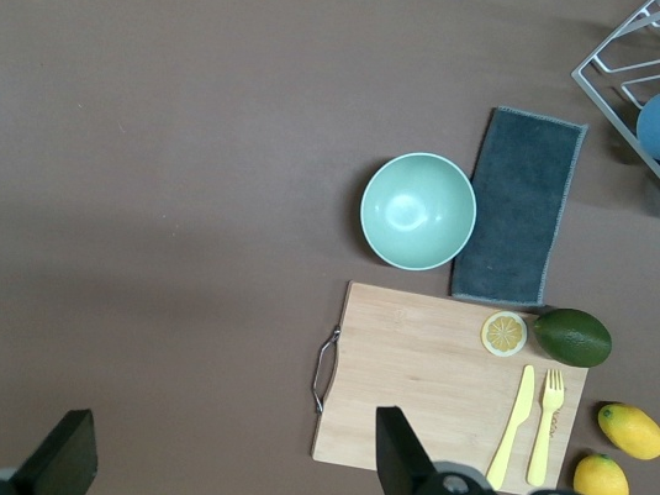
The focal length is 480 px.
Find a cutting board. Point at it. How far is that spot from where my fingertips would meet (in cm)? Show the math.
Where the fingertips would meet: pixel (236, 415), depth ≈ 16.4 cm
Cutting board: pixel (411, 353), depth ≈ 59.7 cm
Forward = object depth - fingertip depth = 59.7 - 16.4 = 43.3 cm
Right of the fingertips ≈ 19.0 cm
Down from the fingertips ≈ 8.0 cm
Distance = √(forward² + right² + down²) = √(43.3² + 19.0² + 8.0²) = 48.0 cm
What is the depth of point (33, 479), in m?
0.11
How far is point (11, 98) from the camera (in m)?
0.56
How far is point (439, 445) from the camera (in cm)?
60.9
